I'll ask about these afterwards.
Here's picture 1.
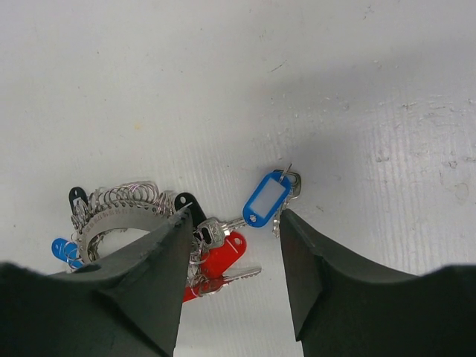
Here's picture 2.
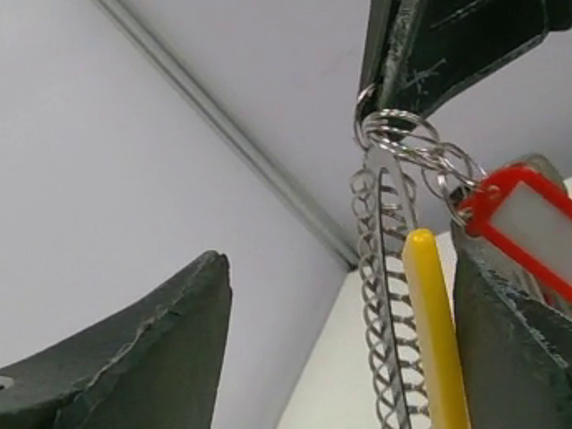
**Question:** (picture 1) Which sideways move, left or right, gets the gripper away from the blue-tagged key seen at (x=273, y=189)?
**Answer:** left

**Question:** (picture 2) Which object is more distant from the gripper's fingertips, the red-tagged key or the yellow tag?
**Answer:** the red-tagged key

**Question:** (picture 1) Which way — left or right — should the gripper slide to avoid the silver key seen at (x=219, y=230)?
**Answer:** right

